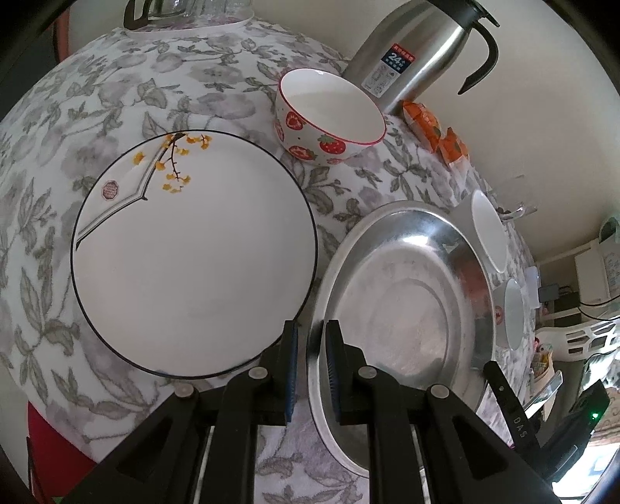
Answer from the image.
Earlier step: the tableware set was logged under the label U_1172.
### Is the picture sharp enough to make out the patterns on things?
Yes, the patterns are clear enough to make out, though the image looks slightly grainy and smoothed.

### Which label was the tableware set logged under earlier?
U_1172

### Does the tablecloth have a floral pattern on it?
Yes, it does.

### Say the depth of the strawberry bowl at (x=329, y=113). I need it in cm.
24.2 centimeters

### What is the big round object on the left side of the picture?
A white plate with a dark rim

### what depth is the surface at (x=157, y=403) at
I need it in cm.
12.6 centimeters

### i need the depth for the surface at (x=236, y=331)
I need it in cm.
15.5 centimeters

